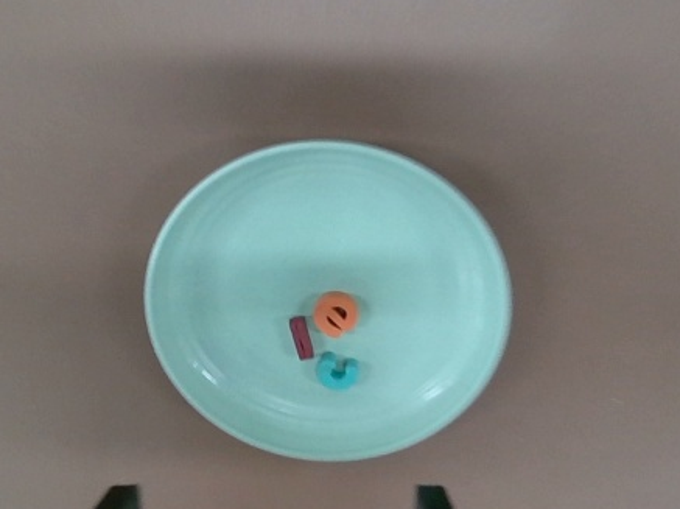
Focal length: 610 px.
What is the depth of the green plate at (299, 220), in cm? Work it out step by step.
Actual size ≈ 19.8 cm
Edges: (145, 300), (509, 300)
Size in pixels = 509 - 145 = 364 px
Distance = focal length · actual size / size in pixels = 610 · 19.8 / 364 = 33.2 cm
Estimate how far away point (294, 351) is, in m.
0.360
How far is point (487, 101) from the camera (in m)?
0.299
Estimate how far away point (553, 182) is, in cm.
31.5
